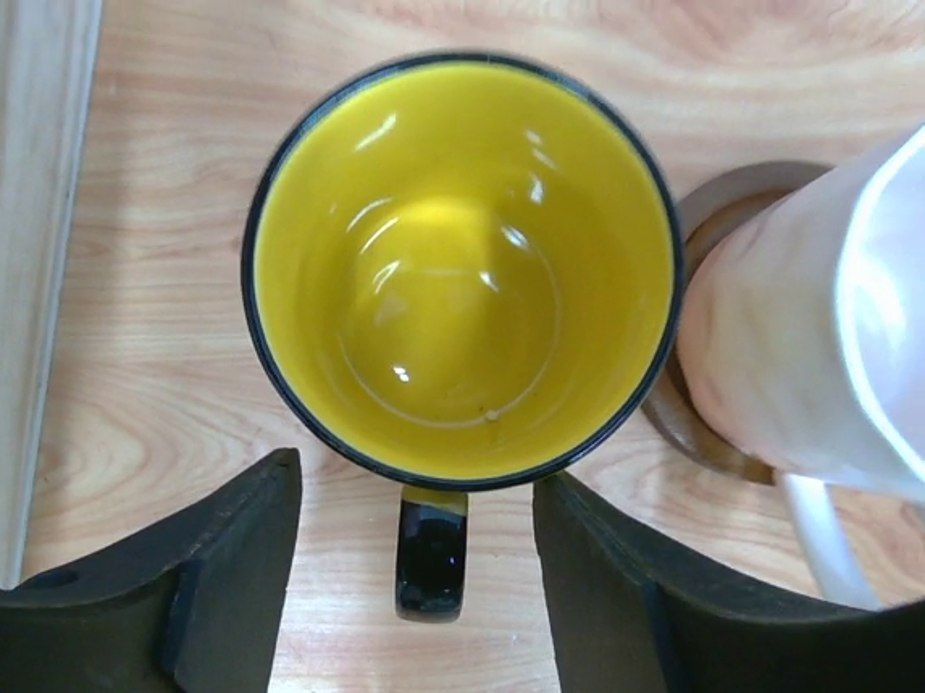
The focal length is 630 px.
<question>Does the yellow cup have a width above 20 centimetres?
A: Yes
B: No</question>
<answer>B</answer>
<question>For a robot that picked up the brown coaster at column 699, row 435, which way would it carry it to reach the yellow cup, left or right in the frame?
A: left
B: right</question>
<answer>A</answer>
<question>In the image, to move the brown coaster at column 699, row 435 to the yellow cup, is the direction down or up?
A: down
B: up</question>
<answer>B</answer>
